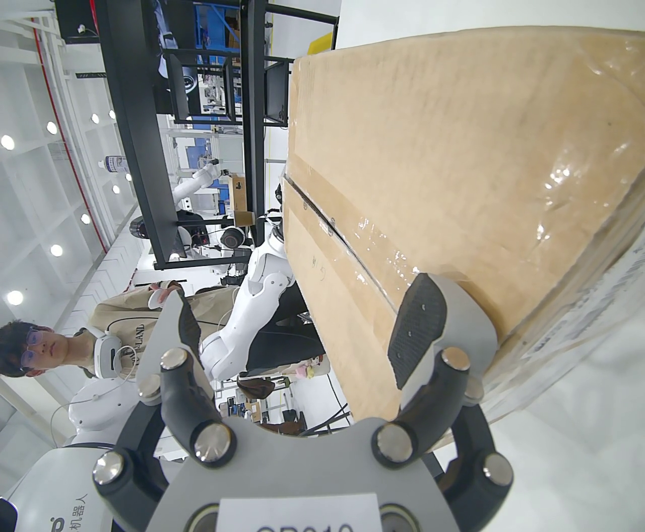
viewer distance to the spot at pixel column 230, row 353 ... 0.543 meters
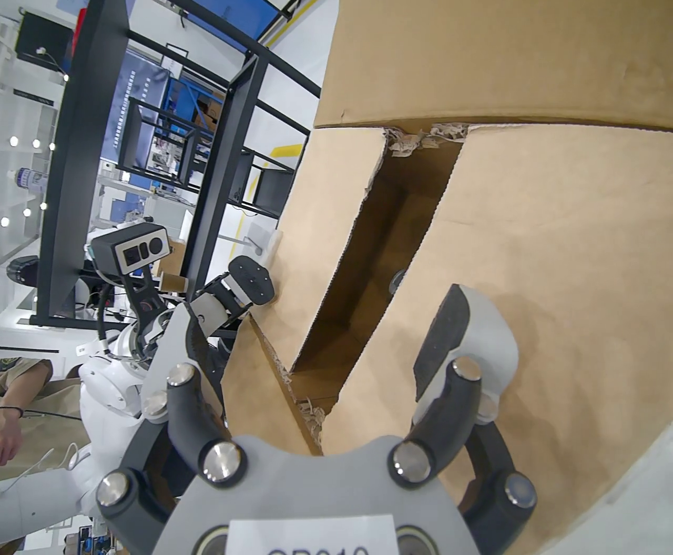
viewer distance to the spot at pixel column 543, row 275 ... 0.096 meters
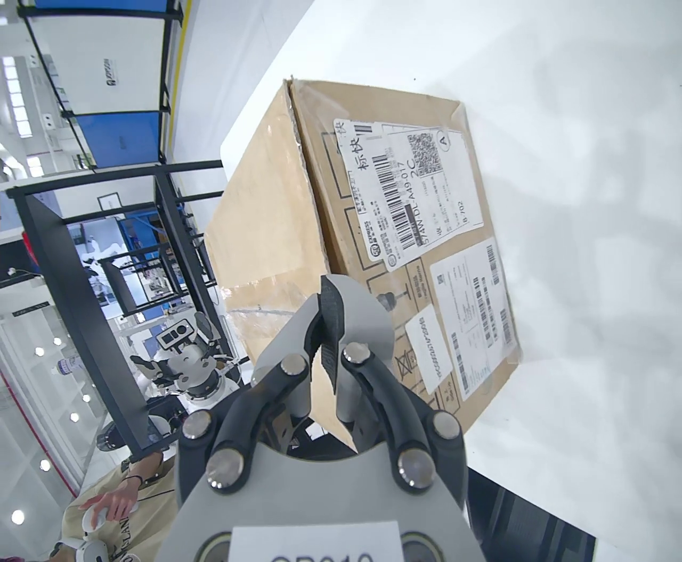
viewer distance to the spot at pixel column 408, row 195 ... 0.156 meters
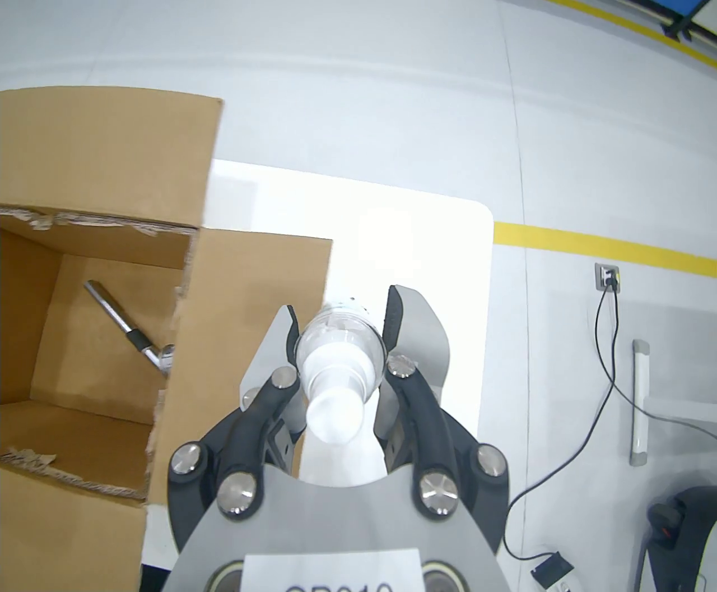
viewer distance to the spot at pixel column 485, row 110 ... 1.209 meters
